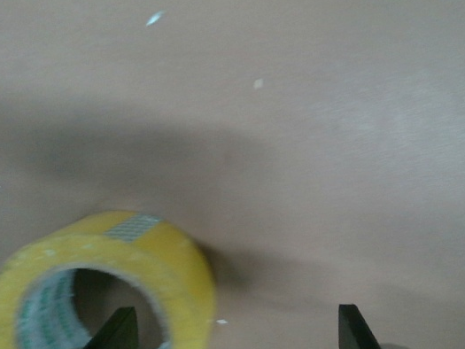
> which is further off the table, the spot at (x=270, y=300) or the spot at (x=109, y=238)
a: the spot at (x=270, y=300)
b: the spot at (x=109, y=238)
b
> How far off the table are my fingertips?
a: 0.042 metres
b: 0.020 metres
a
